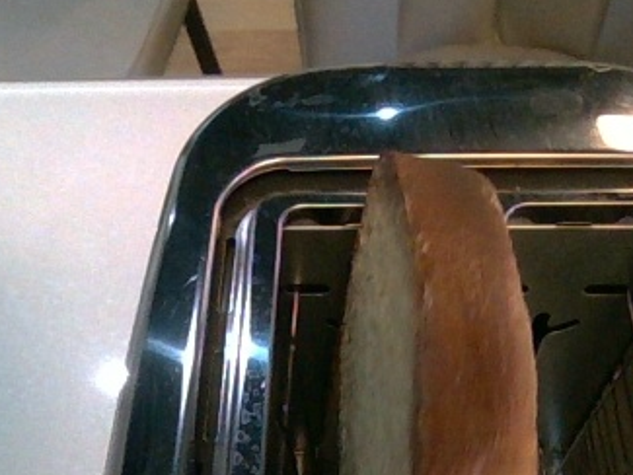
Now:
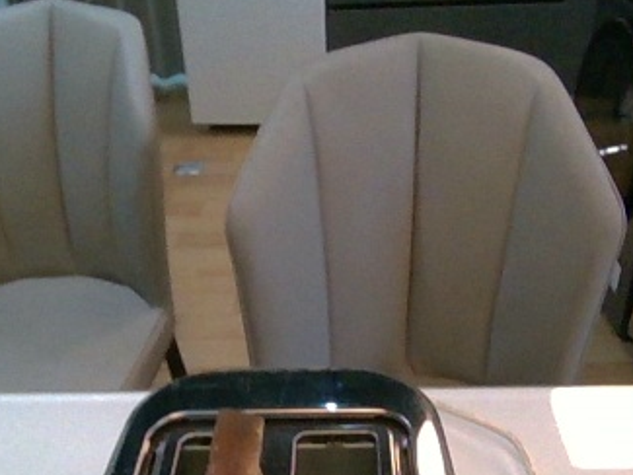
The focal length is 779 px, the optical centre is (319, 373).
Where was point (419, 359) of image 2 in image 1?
[511, 24]
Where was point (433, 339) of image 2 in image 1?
out of view
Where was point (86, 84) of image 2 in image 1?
out of view
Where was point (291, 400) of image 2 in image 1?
[489, 133]
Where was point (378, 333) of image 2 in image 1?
out of view
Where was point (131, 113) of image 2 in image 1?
out of view
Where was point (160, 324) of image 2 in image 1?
out of view
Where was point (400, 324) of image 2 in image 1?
out of view
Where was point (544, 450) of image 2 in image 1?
out of view
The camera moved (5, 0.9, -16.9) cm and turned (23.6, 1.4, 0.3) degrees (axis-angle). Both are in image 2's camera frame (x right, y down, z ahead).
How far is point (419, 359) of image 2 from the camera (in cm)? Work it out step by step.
In image 1: (511, 24)
Lens distortion: small
With the camera's turn undone = (511, 24) rotated by (-23.6, -1.4, -0.3) degrees = (474, 366)
Disparity in x = 474 - 419 = 55 px
Pixels from centre = 474 - 319 = 155 px
Depth = (focal length * move right - pixels from centre * move ahead) / disparity = (779 * 5 - 155 * (-16.9)) / 55 = (3895 - (-2619.5)) / 55 = 6514.5 / 55 = 118.4 cm
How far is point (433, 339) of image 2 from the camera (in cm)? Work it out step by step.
In image 1: out of view, so can't triangulate
Estimated depth: about 115.4 cm
